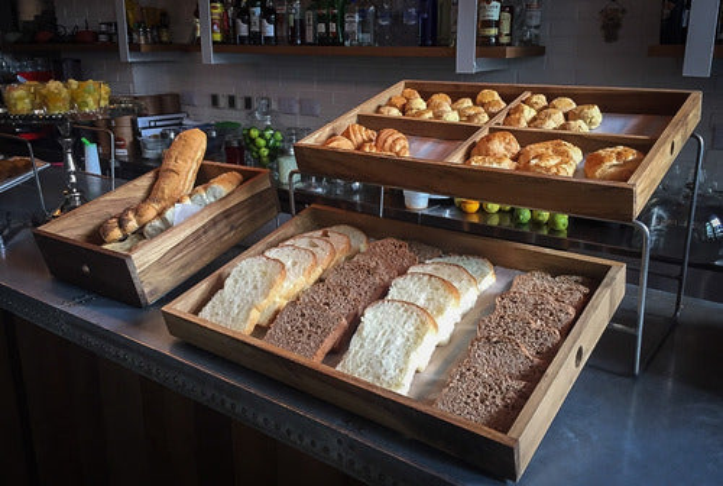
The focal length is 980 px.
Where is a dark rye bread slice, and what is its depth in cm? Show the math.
Location: (483, 397)
Edges: (443, 389), (524, 404)
Size in pixels = sqrt((524 - 443)**2 + (404 - 389)**2) = 82 px
Physical size ~ 10.2 cm
Distance = focal length * physical size / size in pixels = 980 * 10.2 / 82 = 121.9 cm
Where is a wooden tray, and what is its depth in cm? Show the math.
Location: (396, 405)
Edges: (167, 318), (587, 357)
Size in pixels = sqrt((587 - 167)**2 + (357 - 318)**2) = 422 px
Physical size ~ 54.2 cm
Distance = focal length * physical size / size in pixels = 980 * 54.2 / 422 = 125.9 cm
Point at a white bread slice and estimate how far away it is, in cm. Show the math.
Location: (389, 344)
Edges: (360, 378), (421, 308)
Size in pixels = sqrt((421 - 360)**2 + (378 - 308)**2) = 93 px
Physical size ~ 12.4 cm
Distance = focal length * physical size / size in pixels = 980 * 12.4 / 93 = 130.7 cm
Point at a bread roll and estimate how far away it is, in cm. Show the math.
Location: (613, 164)
Edges: (584, 168), (644, 158)
Size in pixels = sqrt((644 - 584)**2 + (168 - 158)**2) = 61 px
Physical size ~ 8.3 cm
Distance = focal length * physical size / size in pixels = 980 * 8.3 / 61 = 133.3 cm
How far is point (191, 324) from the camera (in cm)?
139.0
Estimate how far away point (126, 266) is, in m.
1.518
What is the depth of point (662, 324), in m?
1.516
